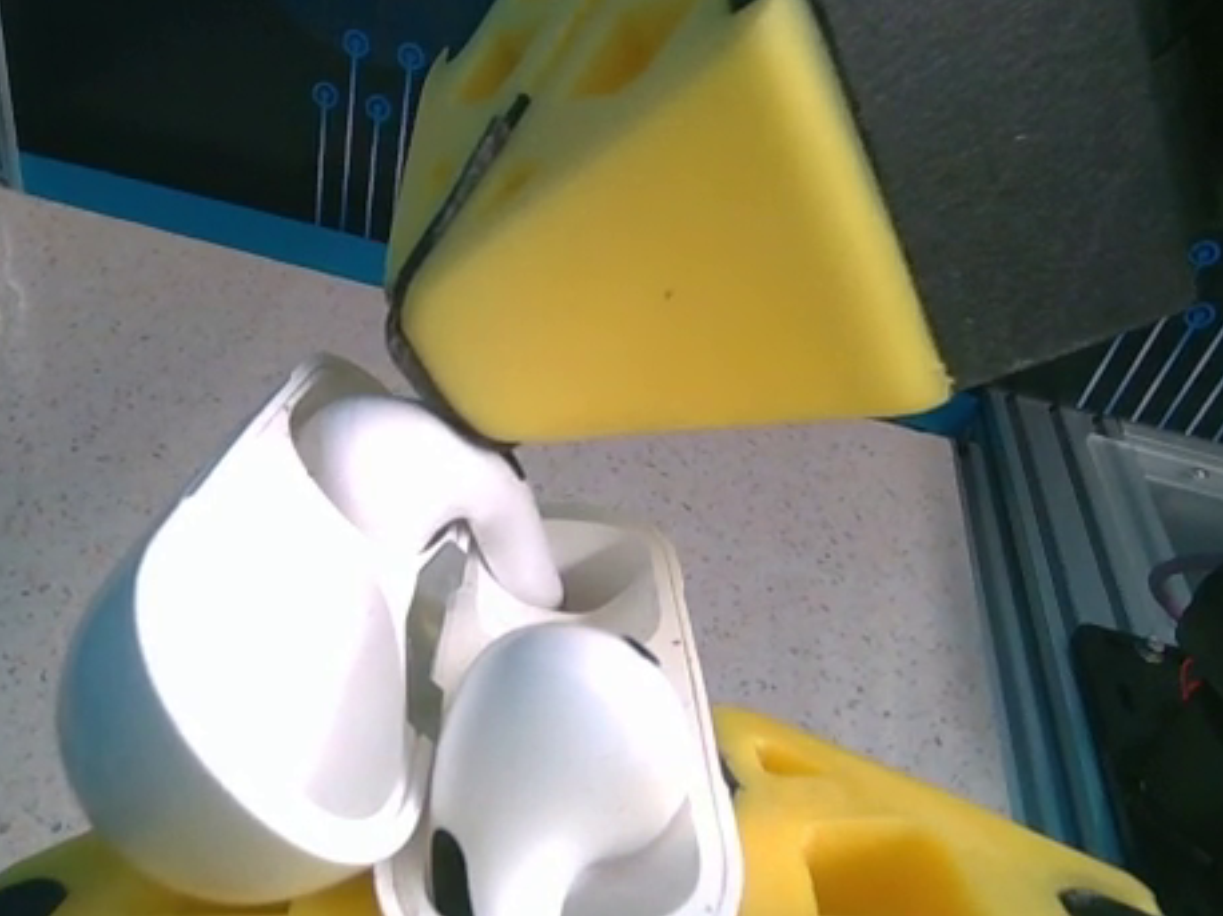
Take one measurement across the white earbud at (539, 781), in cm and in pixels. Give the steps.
Actual size ≈ 1.5 cm
Edge pixels: (437, 761), (675, 809)
Size in the image = √((675 − 437)² + (809 − 761)²) = 243 px
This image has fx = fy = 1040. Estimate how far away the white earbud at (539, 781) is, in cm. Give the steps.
Distance from the camera = focal length × actual size ÷ size in the image = 1040 × 1.5 ÷ 243 = 6.4 cm
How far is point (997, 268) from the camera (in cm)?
7.6
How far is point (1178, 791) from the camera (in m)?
0.41
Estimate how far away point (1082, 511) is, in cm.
60.5
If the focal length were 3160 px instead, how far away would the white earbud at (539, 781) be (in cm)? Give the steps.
Distance from the camera = focal length × actual size ÷ size in the image = 3160 × 1.5 ÷ 243 = 19.5 cm
